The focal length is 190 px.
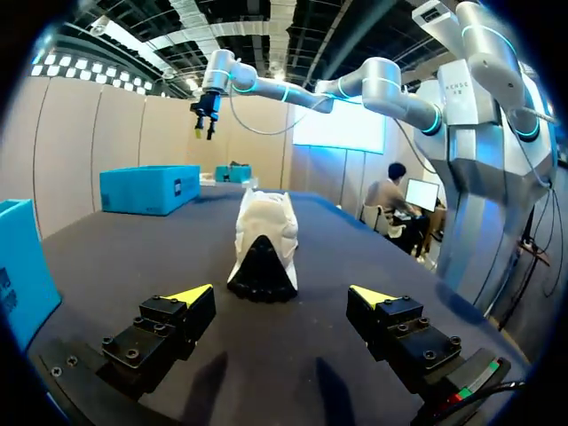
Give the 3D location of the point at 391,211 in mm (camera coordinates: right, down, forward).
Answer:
(1235, -63, 1867)

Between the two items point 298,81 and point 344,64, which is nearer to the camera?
point 344,64

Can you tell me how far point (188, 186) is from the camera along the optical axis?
2.185 feet

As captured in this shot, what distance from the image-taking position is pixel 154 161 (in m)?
2.130

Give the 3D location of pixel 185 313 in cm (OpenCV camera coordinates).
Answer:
(-4.3, 4.3, 6.8)

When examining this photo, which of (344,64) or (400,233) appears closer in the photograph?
(400,233)

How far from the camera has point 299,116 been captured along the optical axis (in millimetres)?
2016

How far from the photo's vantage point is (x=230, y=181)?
181.8cm

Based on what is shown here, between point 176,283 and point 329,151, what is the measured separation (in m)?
2.313

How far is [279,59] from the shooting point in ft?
12.092

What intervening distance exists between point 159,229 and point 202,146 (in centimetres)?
253.4

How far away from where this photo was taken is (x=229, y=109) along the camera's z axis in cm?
230.2

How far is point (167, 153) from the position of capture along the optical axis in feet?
7.406

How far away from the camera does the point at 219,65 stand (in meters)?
0.498

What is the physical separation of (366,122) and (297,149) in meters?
0.934

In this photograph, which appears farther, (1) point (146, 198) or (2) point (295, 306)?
(1) point (146, 198)

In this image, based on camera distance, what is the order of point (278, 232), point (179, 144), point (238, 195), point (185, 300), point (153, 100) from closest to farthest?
point (185, 300)
point (278, 232)
point (238, 195)
point (153, 100)
point (179, 144)

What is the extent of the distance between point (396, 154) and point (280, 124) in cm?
162.6

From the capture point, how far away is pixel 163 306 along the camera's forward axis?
62 millimetres

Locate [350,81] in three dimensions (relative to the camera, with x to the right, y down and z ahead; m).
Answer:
(0.238, -0.478, 0.501)

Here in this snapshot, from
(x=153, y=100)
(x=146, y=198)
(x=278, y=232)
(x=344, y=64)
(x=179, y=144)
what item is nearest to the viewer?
(x=278, y=232)

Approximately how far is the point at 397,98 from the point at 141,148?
2.758 meters

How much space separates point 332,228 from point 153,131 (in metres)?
2.674
